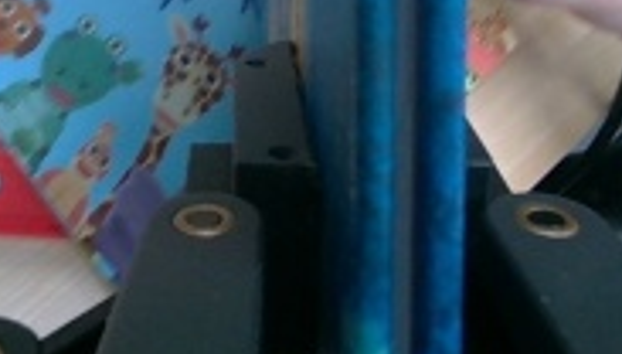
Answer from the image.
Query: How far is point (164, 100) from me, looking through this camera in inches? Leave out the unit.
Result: 12.2
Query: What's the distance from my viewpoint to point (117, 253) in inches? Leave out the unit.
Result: 12.1
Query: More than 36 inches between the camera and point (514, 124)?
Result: nope
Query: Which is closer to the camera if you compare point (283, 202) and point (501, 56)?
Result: point (283, 202)
